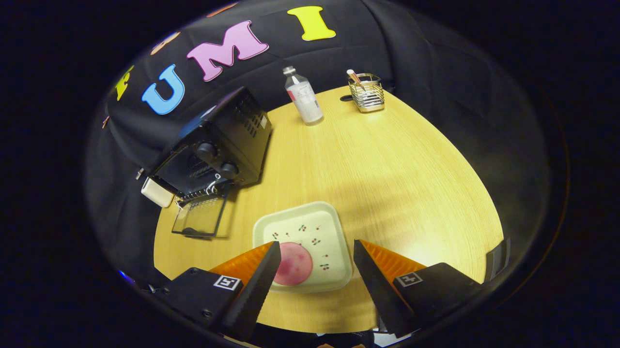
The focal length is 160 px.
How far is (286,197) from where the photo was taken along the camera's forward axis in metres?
0.289

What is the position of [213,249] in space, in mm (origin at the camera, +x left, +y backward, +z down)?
(230, -274, 180)

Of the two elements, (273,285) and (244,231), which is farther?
(244,231)

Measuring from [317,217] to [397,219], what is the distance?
0.121m

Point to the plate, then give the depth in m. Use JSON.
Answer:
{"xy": [305, 243], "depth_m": 0.222}

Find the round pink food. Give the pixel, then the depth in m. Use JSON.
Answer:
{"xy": [293, 264], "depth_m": 0.203}

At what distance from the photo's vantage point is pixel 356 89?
0.322 metres

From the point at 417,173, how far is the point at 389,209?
0.285 ft

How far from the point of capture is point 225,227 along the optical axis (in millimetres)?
300

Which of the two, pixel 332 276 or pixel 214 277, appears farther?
pixel 332 276

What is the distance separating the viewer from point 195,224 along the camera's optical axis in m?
0.342

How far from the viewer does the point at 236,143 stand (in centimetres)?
26.6

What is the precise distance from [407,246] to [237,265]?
19.7cm

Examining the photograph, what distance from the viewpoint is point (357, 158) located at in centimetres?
28.3

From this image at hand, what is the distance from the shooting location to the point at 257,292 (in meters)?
0.069

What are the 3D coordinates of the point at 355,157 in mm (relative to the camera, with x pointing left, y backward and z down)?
(-77, -286, -49)

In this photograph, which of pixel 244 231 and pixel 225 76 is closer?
pixel 244 231

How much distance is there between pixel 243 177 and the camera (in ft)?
1.030

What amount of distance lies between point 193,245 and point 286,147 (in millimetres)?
403
